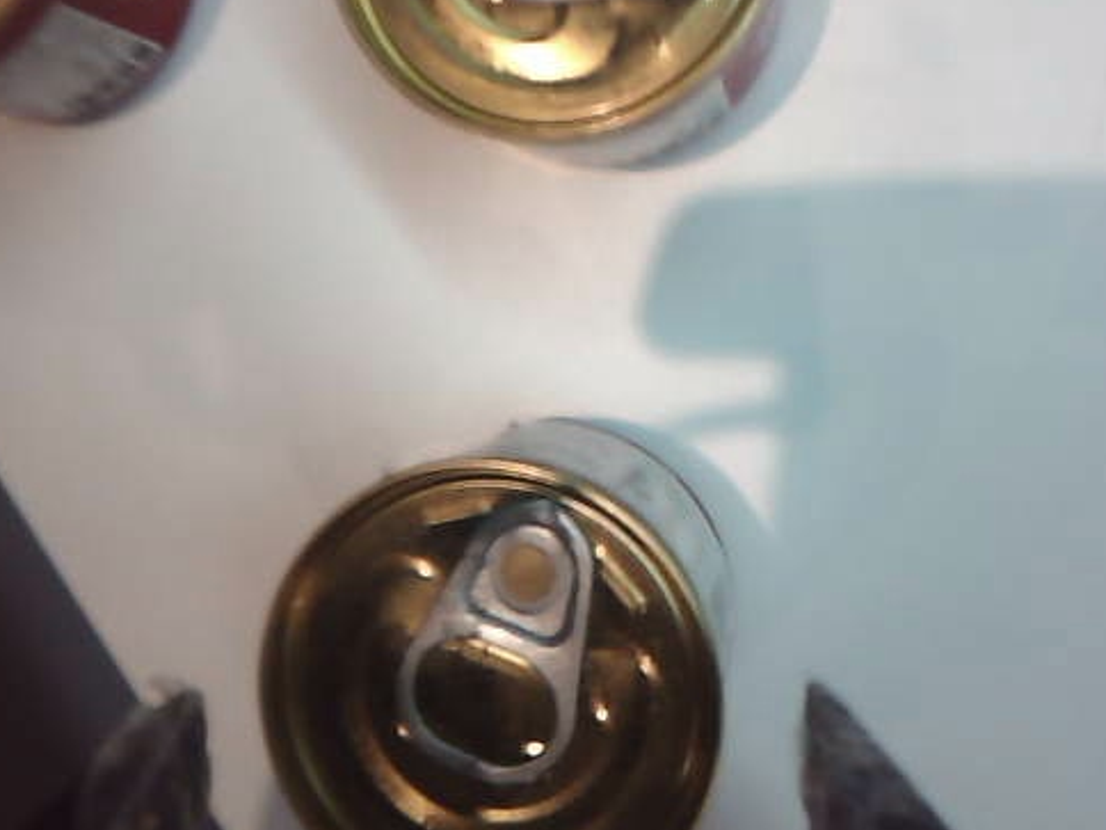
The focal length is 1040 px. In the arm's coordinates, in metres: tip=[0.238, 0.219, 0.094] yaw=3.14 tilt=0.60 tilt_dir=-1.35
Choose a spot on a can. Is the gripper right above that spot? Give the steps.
Can: at (494, 659)
Where the gripper would land: (562, 627)
Error right in the image ≈ -0.008 m
Error up in the image ≈ -0.004 m
Image right, in the arm's axes = (cos(yaw), sin(yaw)) = (cos(3.14), sin(3.14)) = (-1.000, 0.002)
Image up, in the arm's axes = (-sin(yaw), cos(yaw)) = (-0.002, -1.000)
Move = error right × image right + error up × image up = -0.008 × (-1.000, 0.002) + (-0.004) × (-0.002, -1.000) = (0.008, 0.004) m
Target = tip + move = (0.238, 0.219) + (0.008, 0.004) = (0.246, 0.223) m
Distance to move = √(0.008² + 0.004²) = 0.009 m
Lined up (within 0.02 m)? 0.009 < 0.02, so yes
